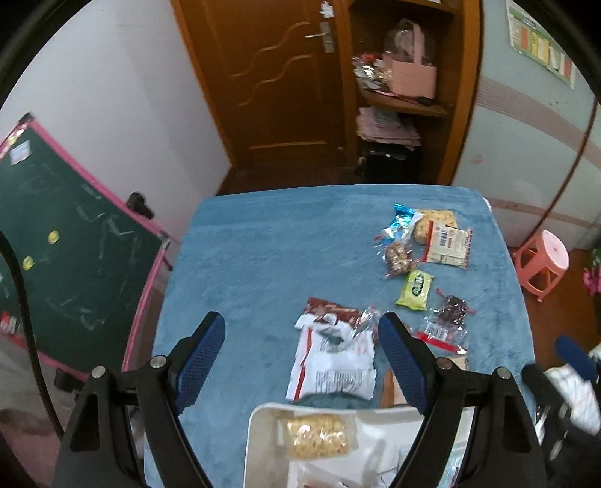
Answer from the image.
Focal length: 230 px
<question>What's the depth to the green packet at (415, 290)?
(a) 30.3 cm
(b) 20.1 cm</question>
<answer>(a) 30.3 cm</answer>
<question>From this vantage point, how far off is the wooden door at (274, 82)?
(a) 105.9 cm
(b) 224.5 cm</question>
<answer>(a) 105.9 cm</answer>
<question>What's the camera depth reading for the dark snack bag at (449, 311)?
(a) 27.6 cm
(b) 58.8 cm
(c) 13.0 cm</question>
<answer>(a) 27.6 cm</answer>
<question>From where this photo was taken, how far away is the white bin at (259, 442)?
(a) 56.4 cm
(b) 33.0 cm
(c) 11.3 cm
(d) 19.3 cm</question>
<answer>(d) 19.3 cm</answer>
<question>does the spot at pixel (222, 203) sit closer to the lens than the blue cloth-covered table at (255, 255) does
(a) No
(b) Yes</question>
<answer>(a) No</answer>
<question>Which is closest to the camera between the spot at pixel (269, 383) and the spot at pixel (150, 250)?
(a) the spot at pixel (150, 250)
(b) the spot at pixel (269, 383)</question>
<answer>(b) the spot at pixel (269, 383)</answer>
<question>is the spot at pixel (385, 81) further away than 50 cm from cam
(a) No
(b) Yes</question>
<answer>(b) Yes</answer>
<question>What is the Euclidean distance between the white bin at (259, 442) and the dark snack bag at (449, 311)?
(a) 11.6 cm
(b) 30.3 cm
(c) 18.7 cm</question>
<answer>(b) 30.3 cm</answer>
